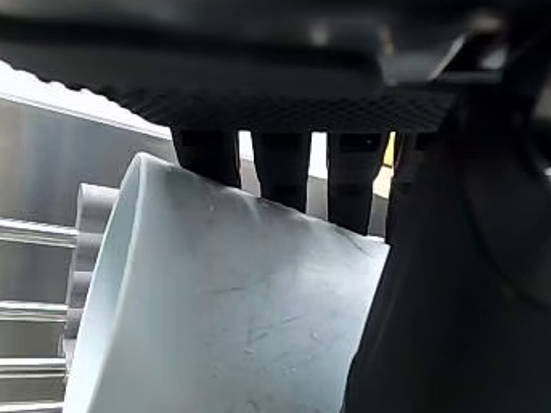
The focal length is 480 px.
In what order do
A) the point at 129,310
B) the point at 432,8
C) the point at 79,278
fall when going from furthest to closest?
the point at 79,278 > the point at 129,310 > the point at 432,8

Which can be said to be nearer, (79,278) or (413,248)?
(413,248)

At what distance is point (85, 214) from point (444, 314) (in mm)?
150

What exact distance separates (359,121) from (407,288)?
24mm

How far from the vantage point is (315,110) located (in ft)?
0.210

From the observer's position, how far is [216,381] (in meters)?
0.085

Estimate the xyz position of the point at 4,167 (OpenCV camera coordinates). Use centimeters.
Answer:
(-14.3, -1.9, 27.4)

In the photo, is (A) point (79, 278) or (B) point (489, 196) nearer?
(B) point (489, 196)

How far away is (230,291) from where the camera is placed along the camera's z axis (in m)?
0.088

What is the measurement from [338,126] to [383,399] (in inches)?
1.45

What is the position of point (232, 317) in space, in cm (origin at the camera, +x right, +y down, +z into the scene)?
(-0.8, 2.0, 8.7)

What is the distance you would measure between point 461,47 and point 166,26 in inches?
1.13

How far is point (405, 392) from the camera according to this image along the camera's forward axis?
0.053 metres

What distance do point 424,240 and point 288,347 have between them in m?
0.049

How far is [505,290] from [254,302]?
0.053 meters

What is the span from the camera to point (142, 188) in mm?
90

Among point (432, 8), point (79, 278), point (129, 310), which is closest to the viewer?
point (432, 8)

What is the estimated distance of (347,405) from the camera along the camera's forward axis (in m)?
0.061

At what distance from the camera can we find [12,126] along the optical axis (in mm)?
274

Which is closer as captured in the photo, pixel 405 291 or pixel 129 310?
pixel 405 291

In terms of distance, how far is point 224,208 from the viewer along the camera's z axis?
0.312 ft

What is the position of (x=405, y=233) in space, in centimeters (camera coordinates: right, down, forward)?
(1.5, 0.3, 5.4)

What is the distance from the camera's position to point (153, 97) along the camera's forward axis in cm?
6.6
